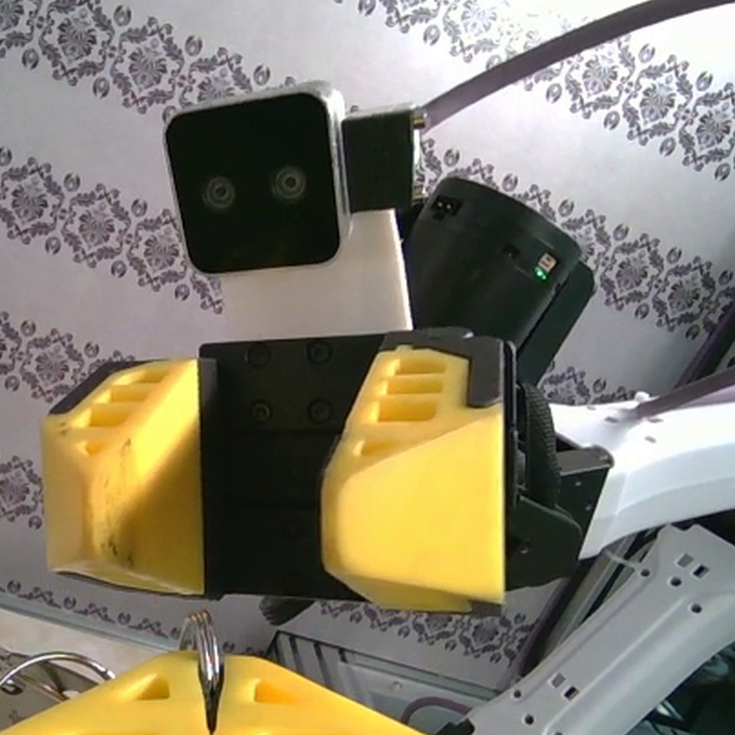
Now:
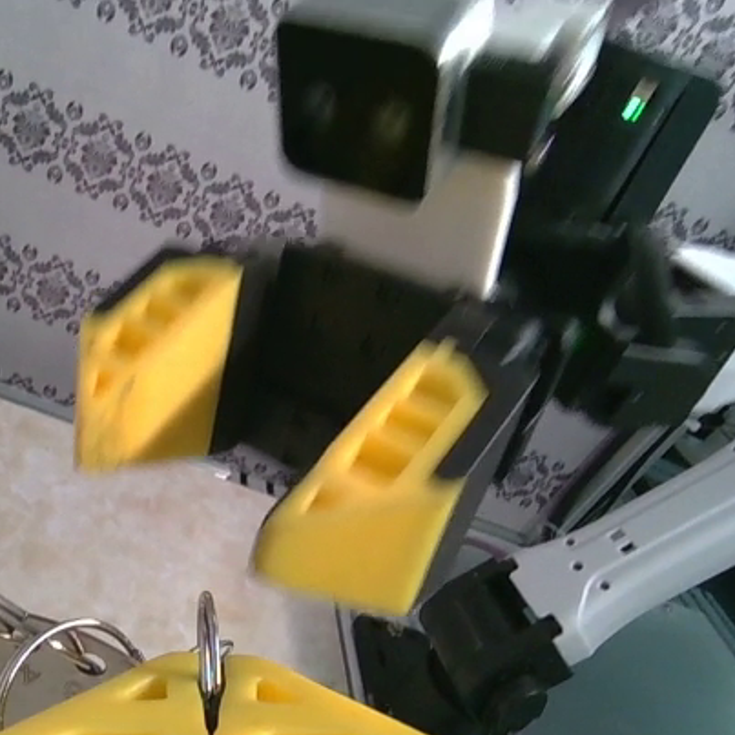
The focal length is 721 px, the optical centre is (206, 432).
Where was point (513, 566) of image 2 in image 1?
[470, 728]
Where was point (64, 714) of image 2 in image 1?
on the gripper
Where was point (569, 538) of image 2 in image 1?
[516, 690]
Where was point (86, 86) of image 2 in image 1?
[38, 307]
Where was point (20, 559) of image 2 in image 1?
out of view
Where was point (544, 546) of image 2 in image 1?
[495, 702]
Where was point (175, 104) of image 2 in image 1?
[119, 317]
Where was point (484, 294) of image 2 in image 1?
moved
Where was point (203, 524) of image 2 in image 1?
hidden
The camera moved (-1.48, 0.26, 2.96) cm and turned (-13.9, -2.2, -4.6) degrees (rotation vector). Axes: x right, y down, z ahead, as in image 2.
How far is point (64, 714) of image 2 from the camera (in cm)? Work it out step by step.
Same point in image 1: it moves with the camera, so can't triangulate
Depth ≈ 7.5 cm
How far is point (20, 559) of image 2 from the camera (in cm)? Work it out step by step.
Same point in image 1: out of view, so can't triangulate
Depth ≈ 50.4 cm
